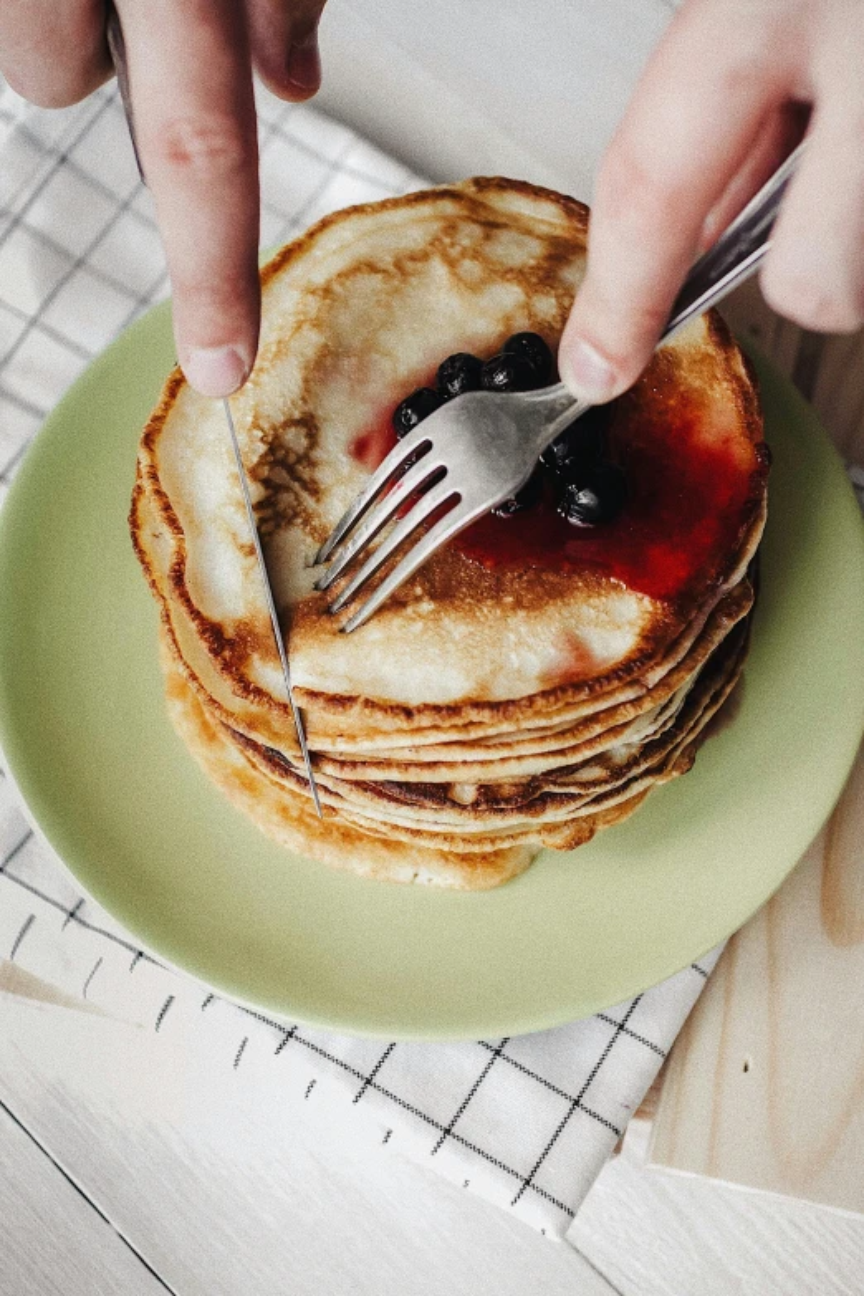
The straight-line distance between the berry cluster at (560, 459) and the silver fork at (504, 436) is 2.1 cm.
The camera sees the berry cluster at a depth of 41.0 cm.
The image puts the silver fork at a depth of 39.4 cm.
Seen from the camera, point (326, 576) lies at a depth of 42.2 cm.
Point (705, 350) sits 44.8 cm from the camera.
Of point (859, 80) and point (297, 982), the shallower in depth is point (859, 80).
